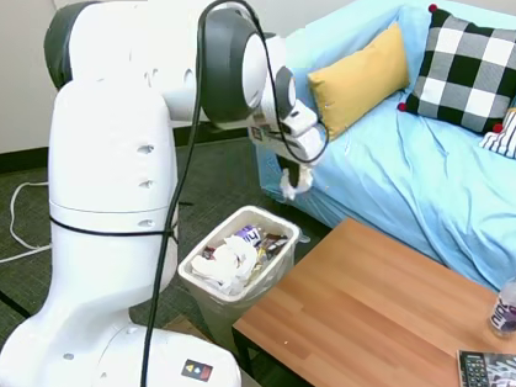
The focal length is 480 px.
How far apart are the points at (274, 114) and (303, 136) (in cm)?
11.7
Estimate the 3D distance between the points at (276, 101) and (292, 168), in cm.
25.5
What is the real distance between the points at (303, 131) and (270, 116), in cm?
11.8
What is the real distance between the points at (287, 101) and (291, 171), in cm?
24.7
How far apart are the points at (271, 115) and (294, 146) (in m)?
0.140
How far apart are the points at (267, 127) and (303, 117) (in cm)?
7.8
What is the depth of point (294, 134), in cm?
94.9
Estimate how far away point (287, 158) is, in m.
1.053
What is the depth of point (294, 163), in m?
1.076
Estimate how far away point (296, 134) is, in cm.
95.6
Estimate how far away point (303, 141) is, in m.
0.959
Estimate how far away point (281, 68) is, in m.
0.865
